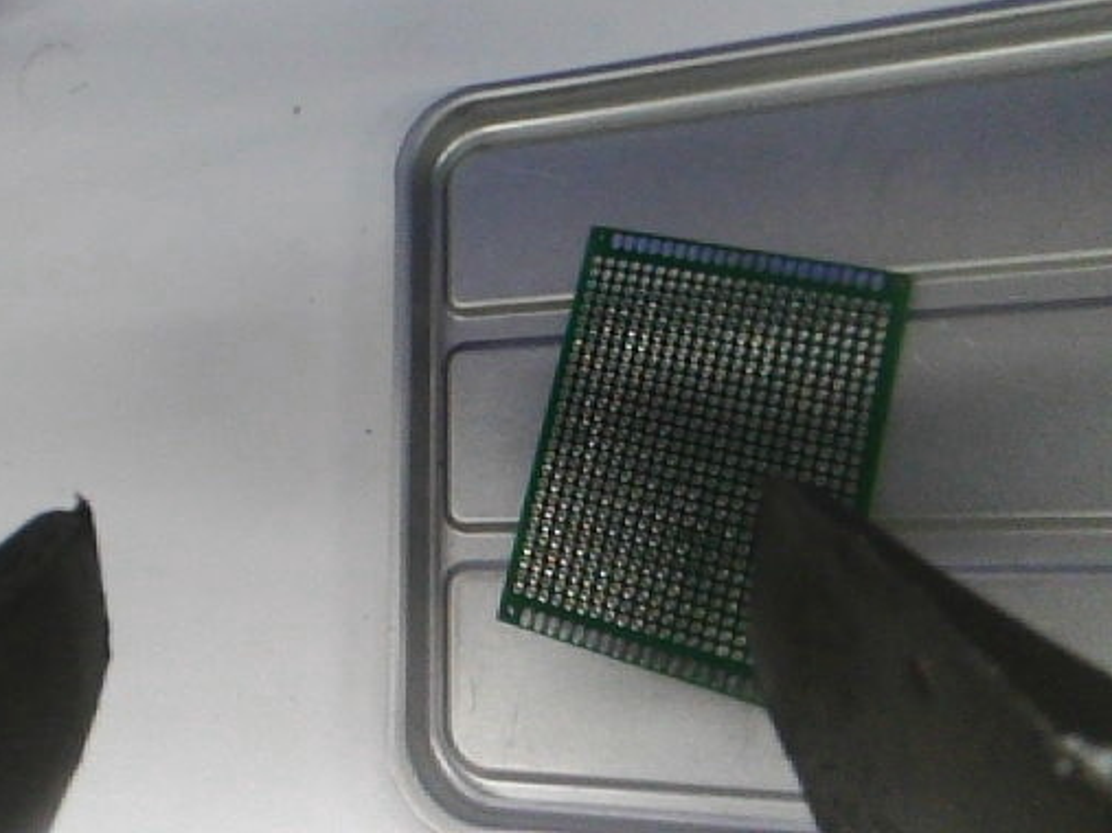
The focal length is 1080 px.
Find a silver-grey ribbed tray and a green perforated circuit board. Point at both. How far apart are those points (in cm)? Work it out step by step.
Silver-grey ribbed tray: pixel (435, 220), depth: about 23.6 cm
Green perforated circuit board: pixel (709, 459), depth: about 20.3 cm
Difference in the image plane: about 6.9 cm
Depth difference = 23.6 - 20.3 = 3.3 cm
Distance = sqrt(difference in the image plane^2 + depth difference^2) = sqrt(6.9^2 + 3.3^2) = 7.6 cm
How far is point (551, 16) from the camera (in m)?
0.244
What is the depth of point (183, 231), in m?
0.263
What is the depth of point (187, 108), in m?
0.273
